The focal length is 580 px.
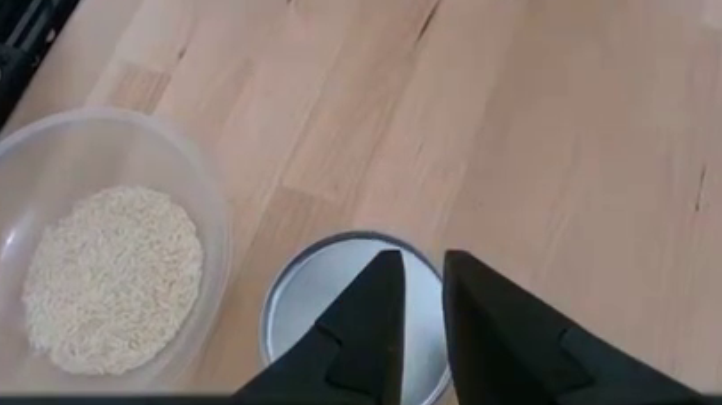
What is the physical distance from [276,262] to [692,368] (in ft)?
0.68

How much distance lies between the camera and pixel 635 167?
0.954 feet

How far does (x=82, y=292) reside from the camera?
0.990 ft

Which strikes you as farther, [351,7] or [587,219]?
[351,7]

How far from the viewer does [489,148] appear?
1.006ft

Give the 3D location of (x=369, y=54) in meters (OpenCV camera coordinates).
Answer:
(0.005, -0.088, 0.336)

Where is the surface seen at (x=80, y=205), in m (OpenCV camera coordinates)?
(-0.156, 0.001, 0.322)

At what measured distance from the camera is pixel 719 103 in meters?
0.29

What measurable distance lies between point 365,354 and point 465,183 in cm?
24.4

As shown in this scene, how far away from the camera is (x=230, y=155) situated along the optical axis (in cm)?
32.9

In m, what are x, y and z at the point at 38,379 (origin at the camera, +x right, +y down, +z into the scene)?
(-0.159, 0.087, 0.285)

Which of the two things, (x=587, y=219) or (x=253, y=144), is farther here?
(x=253, y=144)

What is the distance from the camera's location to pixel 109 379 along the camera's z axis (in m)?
0.28

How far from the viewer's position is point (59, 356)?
0.29 m

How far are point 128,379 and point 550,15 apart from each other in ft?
0.98

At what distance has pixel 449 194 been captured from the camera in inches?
11.88

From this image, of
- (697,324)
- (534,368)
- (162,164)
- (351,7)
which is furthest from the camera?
(351,7)

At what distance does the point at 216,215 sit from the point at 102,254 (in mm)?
75

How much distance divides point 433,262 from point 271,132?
11.9 centimetres

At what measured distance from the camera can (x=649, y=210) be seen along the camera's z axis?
28.3 cm

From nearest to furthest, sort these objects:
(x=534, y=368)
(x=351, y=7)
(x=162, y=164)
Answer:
(x=534, y=368)
(x=162, y=164)
(x=351, y=7)

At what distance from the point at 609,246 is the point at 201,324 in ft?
0.66

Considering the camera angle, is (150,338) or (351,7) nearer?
(150,338)
